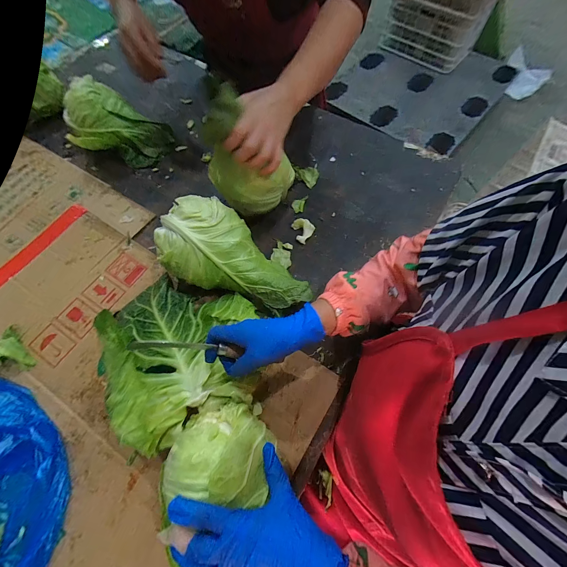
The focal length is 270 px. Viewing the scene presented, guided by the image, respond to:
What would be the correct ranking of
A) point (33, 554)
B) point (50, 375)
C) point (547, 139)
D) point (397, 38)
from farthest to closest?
point (397, 38)
point (547, 139)
point (50, 375)
point (33, 554)

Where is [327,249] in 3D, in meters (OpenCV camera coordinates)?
(0.094, -0.073, 0.565)

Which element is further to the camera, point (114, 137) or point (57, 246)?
point (114, 137)

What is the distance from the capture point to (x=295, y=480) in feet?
1.328

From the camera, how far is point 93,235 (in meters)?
0.550

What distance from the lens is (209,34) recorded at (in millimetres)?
638

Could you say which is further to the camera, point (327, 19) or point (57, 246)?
point (57, 246)

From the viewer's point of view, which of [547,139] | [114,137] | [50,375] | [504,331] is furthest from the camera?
[547,139]

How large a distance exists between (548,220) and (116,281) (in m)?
0.610

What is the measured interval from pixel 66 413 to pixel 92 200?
17.01 inches

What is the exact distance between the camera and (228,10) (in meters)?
0.536

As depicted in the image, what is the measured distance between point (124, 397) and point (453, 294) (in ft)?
1.239

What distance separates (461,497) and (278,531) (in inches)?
7.12

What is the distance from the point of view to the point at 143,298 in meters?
0.488

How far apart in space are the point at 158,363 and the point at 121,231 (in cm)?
30.8

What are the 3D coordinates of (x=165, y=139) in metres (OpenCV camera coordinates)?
(-0.283, -0.347, 0.639)

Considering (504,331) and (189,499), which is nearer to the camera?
(504,331)

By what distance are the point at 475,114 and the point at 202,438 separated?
2.330 m

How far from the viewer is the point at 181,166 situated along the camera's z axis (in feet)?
2.106

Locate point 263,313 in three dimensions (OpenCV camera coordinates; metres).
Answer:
(-0.039, 0.057, 0.502)

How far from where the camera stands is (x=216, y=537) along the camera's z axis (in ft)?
0.868

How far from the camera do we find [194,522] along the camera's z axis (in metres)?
0.269

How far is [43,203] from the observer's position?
0.593 metres
